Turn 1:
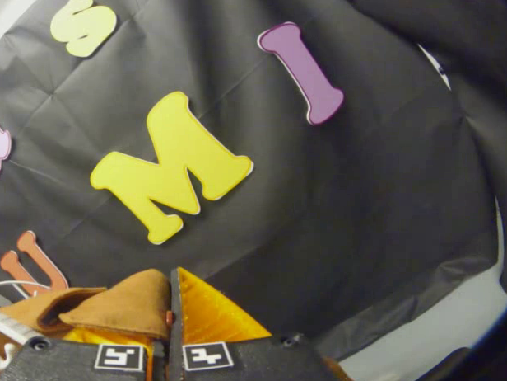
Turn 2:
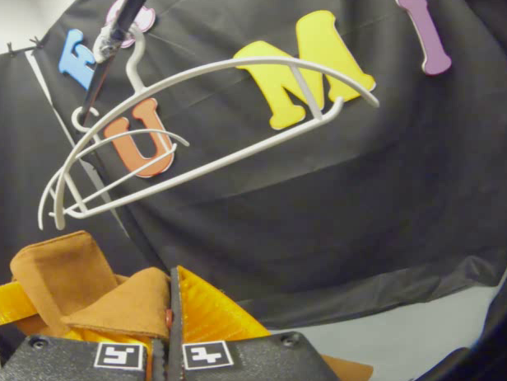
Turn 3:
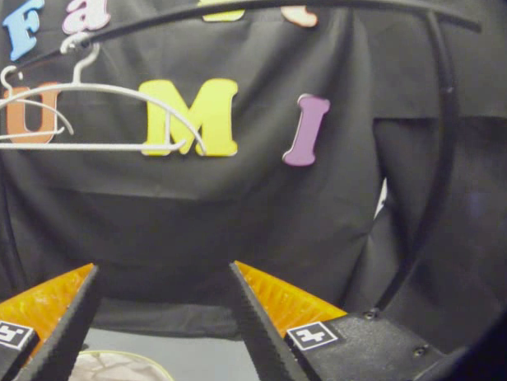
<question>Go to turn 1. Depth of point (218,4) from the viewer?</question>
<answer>Estimated at 54.4 cm.</answer>
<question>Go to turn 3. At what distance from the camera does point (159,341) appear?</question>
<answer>Its depth is about 127.0 cm.</answer>
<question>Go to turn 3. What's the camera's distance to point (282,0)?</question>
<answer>It's roughly 18.9 cm from the lens.</answer>
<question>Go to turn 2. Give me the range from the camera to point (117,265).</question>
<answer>It's 96.6 cm away.</answer>
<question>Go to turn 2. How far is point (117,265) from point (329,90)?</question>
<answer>Approximately 107.9 cm.</answer>
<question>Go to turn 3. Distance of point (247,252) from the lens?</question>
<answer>The camera is 111.7 cm from point (247,252).</answer>
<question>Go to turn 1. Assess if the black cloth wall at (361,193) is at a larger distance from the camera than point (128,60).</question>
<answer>Yes</answer>
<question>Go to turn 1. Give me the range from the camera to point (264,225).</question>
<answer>About 68.3 cm.</answer>
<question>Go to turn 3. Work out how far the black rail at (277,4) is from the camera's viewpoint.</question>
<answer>Roughly 19.3 cm.</answer>
